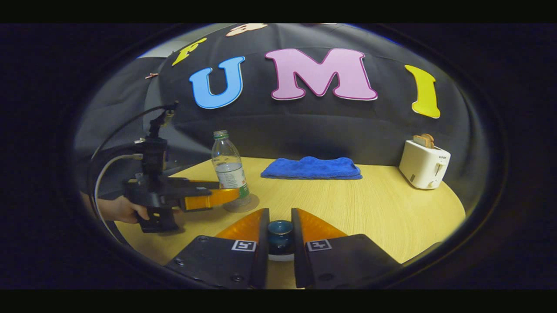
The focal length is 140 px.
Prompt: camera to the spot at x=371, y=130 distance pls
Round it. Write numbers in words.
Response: Forty-two centimetres.

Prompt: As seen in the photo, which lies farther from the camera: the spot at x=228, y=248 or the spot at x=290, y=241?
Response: The spot at x=290, y=241.

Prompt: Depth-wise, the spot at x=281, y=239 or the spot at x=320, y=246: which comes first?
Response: The spot at x=320, y=246.

